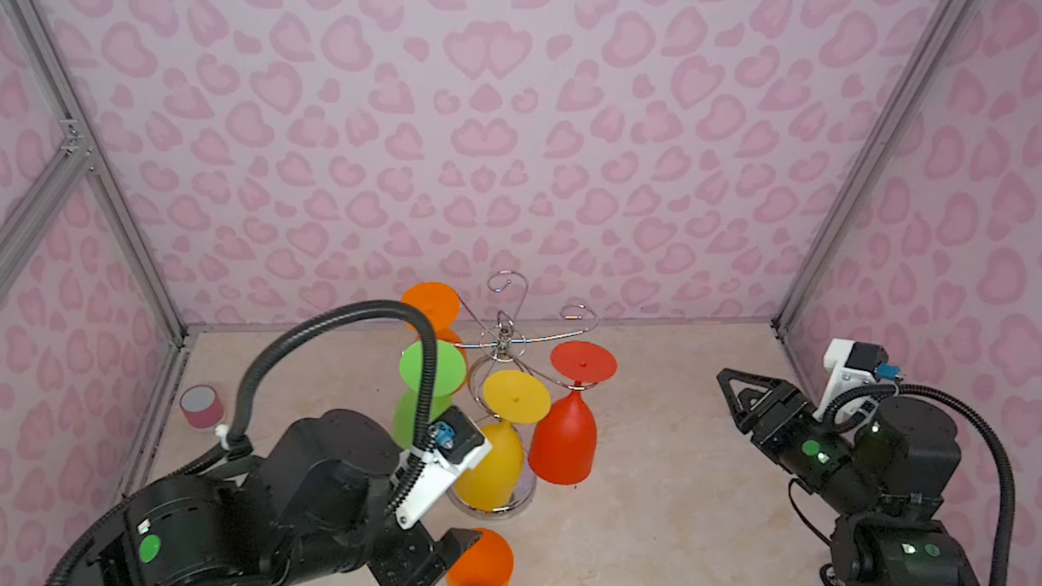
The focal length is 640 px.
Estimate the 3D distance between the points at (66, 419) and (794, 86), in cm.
116.5
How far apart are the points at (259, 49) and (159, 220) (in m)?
0.357
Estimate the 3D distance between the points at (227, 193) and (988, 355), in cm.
111.6
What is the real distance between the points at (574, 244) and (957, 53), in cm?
56.5
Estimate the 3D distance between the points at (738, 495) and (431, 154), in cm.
71.7
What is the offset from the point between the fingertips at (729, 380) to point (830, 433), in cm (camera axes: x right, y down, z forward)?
5.3, 5.1, -10.0
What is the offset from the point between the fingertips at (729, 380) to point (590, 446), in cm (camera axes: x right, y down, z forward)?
-13.8, 8.2, 8.0
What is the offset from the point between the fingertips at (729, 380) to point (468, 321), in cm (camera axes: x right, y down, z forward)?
-28.9, -7.4, 8.0
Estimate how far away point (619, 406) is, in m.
1.111
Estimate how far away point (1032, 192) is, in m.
0.753
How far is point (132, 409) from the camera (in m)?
1.135
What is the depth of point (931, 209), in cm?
89.9
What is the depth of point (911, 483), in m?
0.514
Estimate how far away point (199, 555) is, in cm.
35.8
